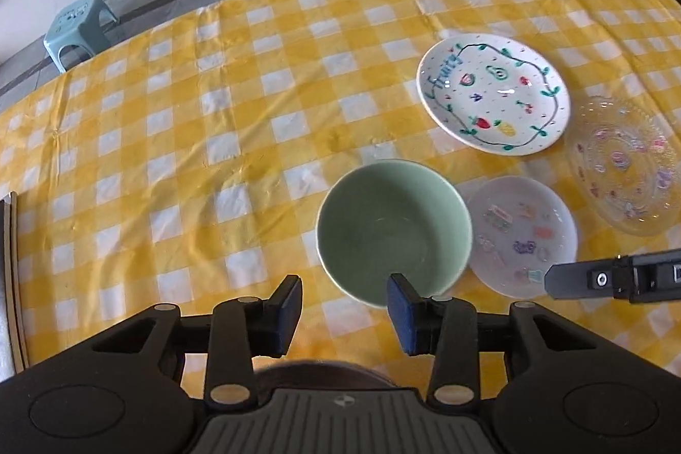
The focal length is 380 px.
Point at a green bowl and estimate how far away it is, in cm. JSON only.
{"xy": [393, 231], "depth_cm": 27.8}
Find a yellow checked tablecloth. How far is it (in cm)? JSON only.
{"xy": [238, 106], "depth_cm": 35.3}
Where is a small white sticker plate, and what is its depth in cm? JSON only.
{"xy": [519, 235], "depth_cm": 27.9}
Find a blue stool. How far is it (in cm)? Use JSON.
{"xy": [78, 28], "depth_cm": 88.2}
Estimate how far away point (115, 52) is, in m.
0.411
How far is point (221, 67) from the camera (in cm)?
37.7
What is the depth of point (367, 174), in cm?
25.7
